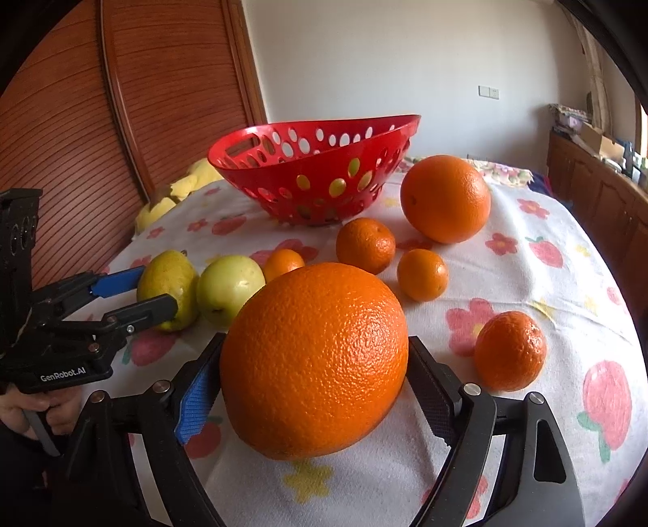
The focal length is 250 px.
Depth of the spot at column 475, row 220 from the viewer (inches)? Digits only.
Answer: 6.7
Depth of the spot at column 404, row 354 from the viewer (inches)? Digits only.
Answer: 3.5
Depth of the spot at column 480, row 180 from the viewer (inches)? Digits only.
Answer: 6.6
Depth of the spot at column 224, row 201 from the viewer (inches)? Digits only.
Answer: 14.8
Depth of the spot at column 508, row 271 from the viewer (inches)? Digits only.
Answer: 6.6
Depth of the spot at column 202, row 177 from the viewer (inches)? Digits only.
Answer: 26.0
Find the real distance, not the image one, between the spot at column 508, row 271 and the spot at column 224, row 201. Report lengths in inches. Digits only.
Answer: 15.5
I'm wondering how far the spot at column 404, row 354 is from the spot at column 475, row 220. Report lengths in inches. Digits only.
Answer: 5.6
